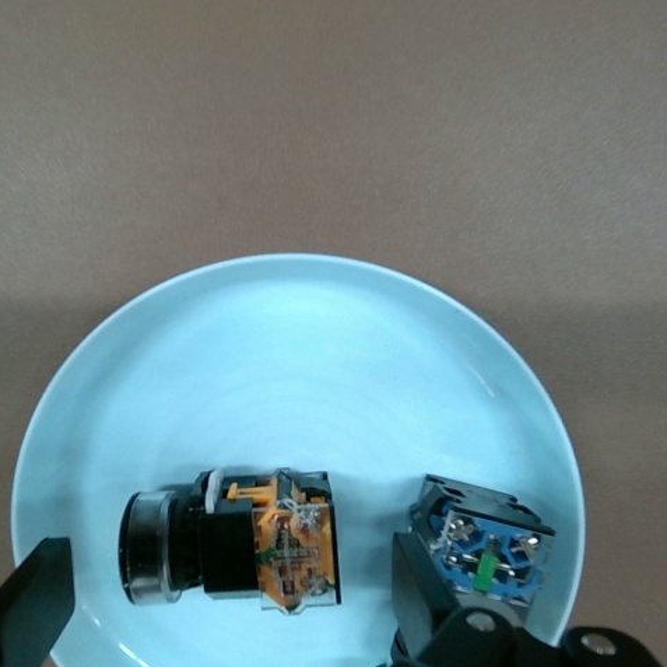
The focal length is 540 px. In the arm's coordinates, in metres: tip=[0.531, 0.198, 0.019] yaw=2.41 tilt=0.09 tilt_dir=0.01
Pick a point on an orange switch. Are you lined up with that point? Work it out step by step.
Orange switch: pixel (239, 554)
Where the gripper would land: (236, 546)
Offset right in the picture ≈ 0.002 m
Offset up in the picture ≈ -0.002 m
Picture right, in the arm's axes = (cos(yaw), sin(yaw)) = (cos(2.41), sin(2.41)) = (-0.744, 0.668)
Picture up, in the arm's axes = (-sin(yaw), cos(yaw)) = (-0.668, -0.744)
Move = offset right × picture right + offset up × picture up = 0.002 × (-0.744, 0.668) + (-0.002) × (-0.668, -0.744) = (0.000, 0.003) m
New position = tip + move = (0.531, 0.198) + (0.000, 0.003) = (0.531, 0.201) m
Distance to move = √(0.000² + 0.003²) = 0.003 m
Lined up (within 0.02 m)? 0.003 < 0.02, so yes
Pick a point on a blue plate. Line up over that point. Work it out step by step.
Blue plate: pixel (280, 336)
Where the gripper would land: (236, 546)
Offset right in the picture ≈ 0.013 m
Offset up in the picture ≈ 0.060 m
Picture right, in the arm's axes = (cos(yaw), sin(yaw)) = (cos(2.41), sin(2.41)) = (-0.744, 0.668)
Picture up, in the arm's axes = (-sin(yaw), cos(yaw)) = (-0.668, -0.744)
Move = offset right × picture right + offset up × picture up = 0.013 × (-0.744, 0.668) + 0.060 × (-0.668, -0.744) = (-0.050, -0.036) m
New position = tip + move = (0.531, 0.198) + (-0.050, -0.036) = (0.481, 0.162) m
Distance to move = √((-0.050)² + (-0.036)²) = 0.062 m
Lined up already (within 0.02 m)? 0.062 ≥ 0.02, so no
